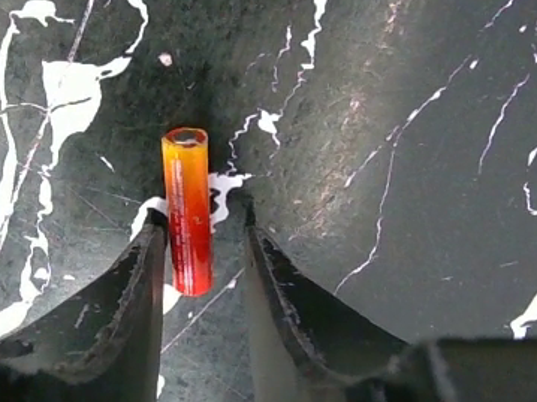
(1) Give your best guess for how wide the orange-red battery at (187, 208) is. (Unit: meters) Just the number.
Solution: 0.011
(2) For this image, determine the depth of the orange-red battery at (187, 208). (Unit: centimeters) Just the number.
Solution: 13.9
